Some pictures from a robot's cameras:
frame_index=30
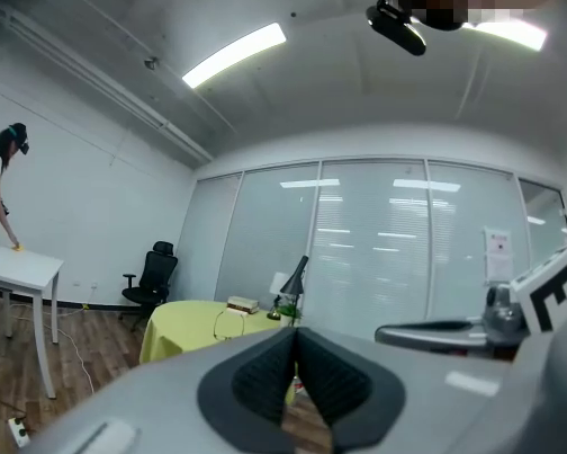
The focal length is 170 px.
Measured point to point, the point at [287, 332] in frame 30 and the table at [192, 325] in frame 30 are 0.98 m apart.
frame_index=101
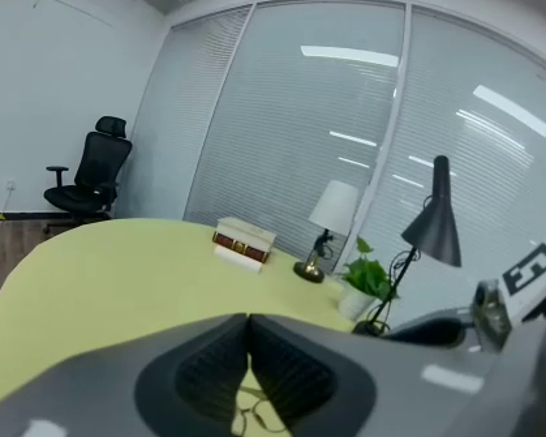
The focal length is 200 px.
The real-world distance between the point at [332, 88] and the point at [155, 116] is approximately 1.54 m.
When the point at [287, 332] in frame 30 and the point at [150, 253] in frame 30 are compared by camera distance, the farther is the point at [150, 253] in frame 30.
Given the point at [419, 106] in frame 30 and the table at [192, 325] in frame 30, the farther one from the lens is the point at [419, 106] in frame 30.
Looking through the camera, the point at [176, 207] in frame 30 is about 2.71 m away.
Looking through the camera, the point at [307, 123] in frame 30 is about 2.19 m away.
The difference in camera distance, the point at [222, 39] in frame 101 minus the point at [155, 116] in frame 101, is -0.30 m.
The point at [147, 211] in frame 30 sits 2.30 m from the camera.
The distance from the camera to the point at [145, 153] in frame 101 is 1.56 m.
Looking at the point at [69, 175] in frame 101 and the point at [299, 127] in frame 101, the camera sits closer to the point at [299, 127] in frame 101.
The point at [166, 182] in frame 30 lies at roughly 2.57 m from the camera.
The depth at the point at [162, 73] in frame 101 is 1.48 m.
